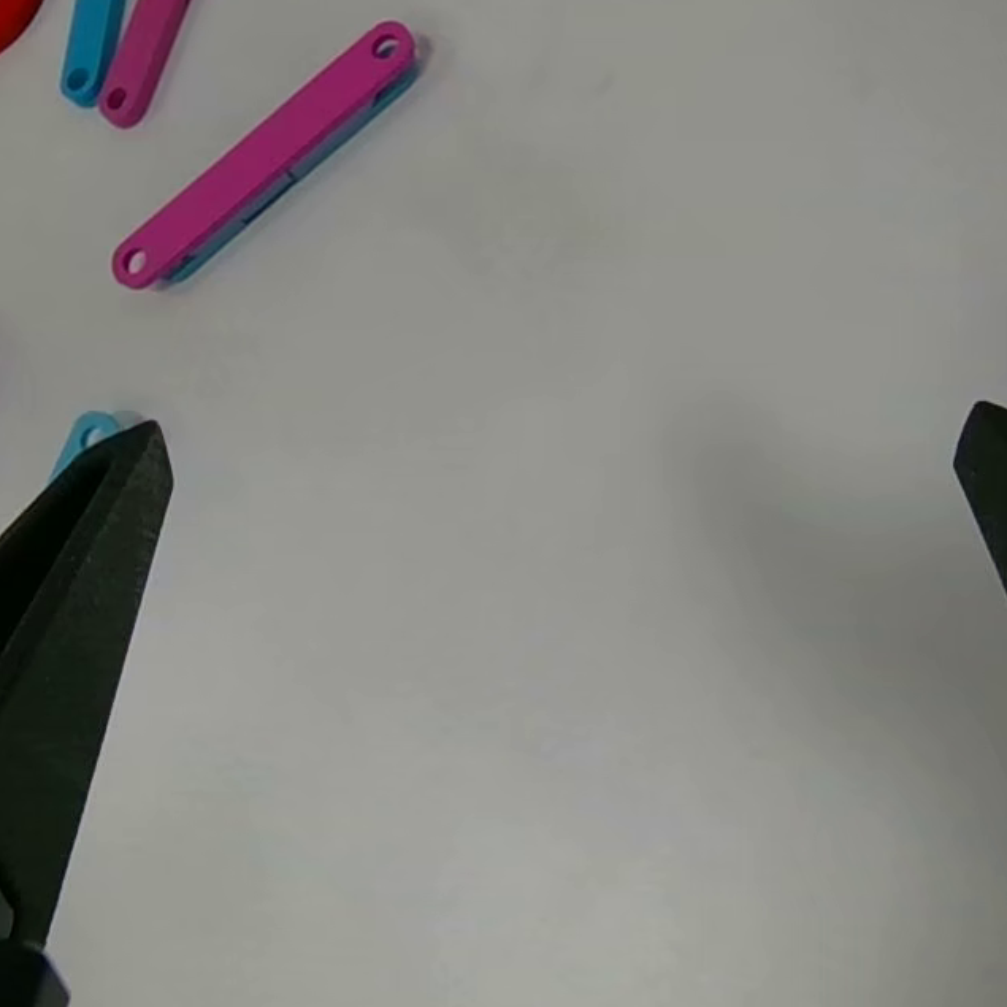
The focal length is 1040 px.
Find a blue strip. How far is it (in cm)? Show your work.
Position in the image: (403, 83)
Edges: (169, 282), (417, 72)
Size in pixels = sqrt((417 - 169)**2 + (282 - 72)**2) = 325 px
True size ~ 11.3 cm
Depth = focal length * true size / size in pixels = 1040 * 11.3 / 325 = 36.2 cm
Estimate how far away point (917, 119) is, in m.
0.293
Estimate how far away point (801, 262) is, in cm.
29.5
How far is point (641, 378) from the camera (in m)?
0.304
